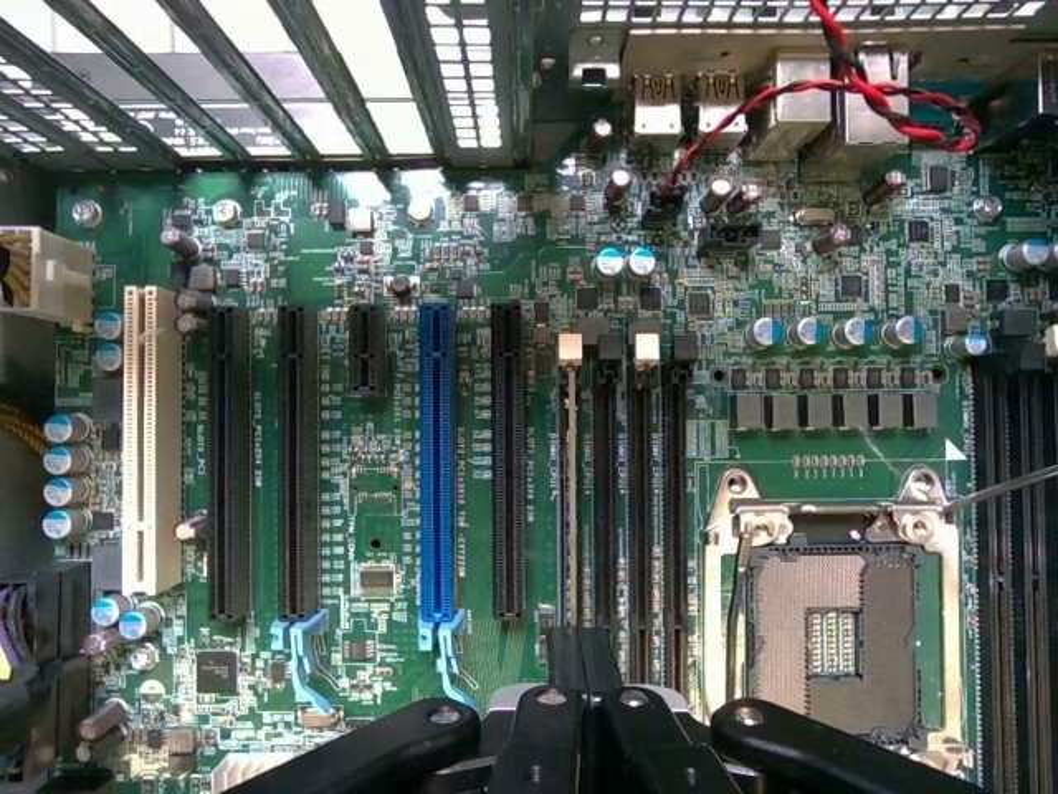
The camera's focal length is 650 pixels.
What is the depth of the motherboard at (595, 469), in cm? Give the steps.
True size ~ 26.6 cm
Opposite edges: (62, 479), (971, 463)
Apparent size = sqrt((971 - 62)**2 + (479 - 463)**2) = 909 px
Depth = focal length * true size / apparent size = 650 * 26.6 / 909 = 19.0 cm
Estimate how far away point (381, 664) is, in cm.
19.1
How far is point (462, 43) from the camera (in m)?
0.132
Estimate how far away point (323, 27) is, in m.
0.127
